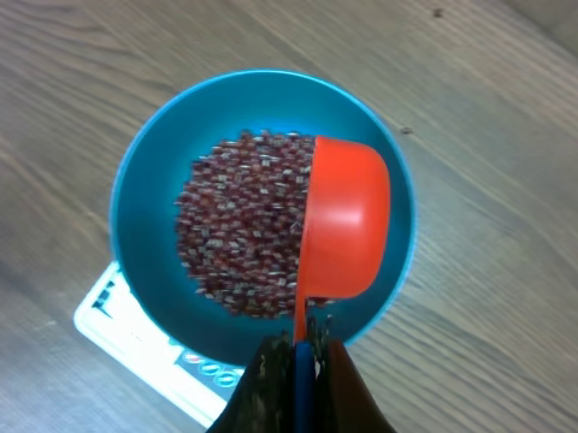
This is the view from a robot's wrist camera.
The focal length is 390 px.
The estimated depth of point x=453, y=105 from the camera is 32.6 cm.
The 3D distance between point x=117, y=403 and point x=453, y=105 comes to 36.2 cm.
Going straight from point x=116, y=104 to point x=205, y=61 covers 8.1 cm.
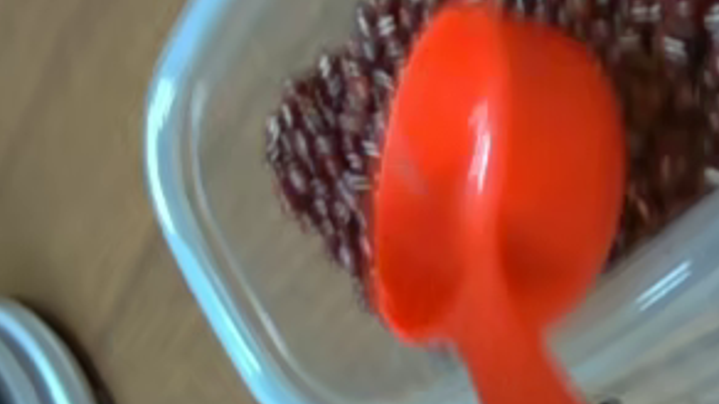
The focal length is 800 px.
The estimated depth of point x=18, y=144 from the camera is 39.3 cm.
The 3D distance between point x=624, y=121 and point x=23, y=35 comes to 30.6 cm.
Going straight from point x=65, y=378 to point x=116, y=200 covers 8.8 cm.
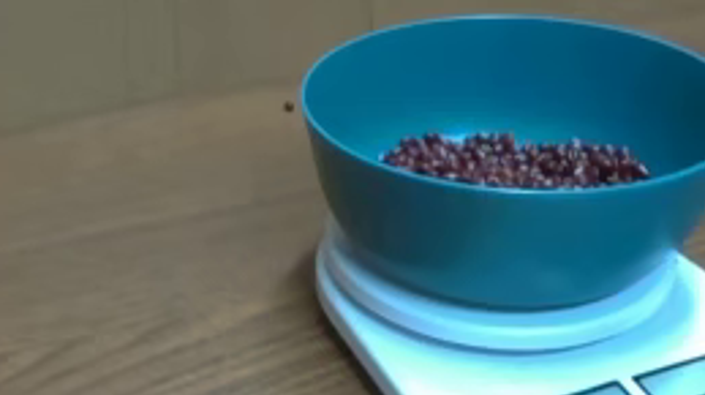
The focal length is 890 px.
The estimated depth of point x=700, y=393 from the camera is 33.6 cm.
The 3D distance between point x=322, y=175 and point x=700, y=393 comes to 15.4 cm.
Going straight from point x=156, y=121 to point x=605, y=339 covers 34.0 cm.
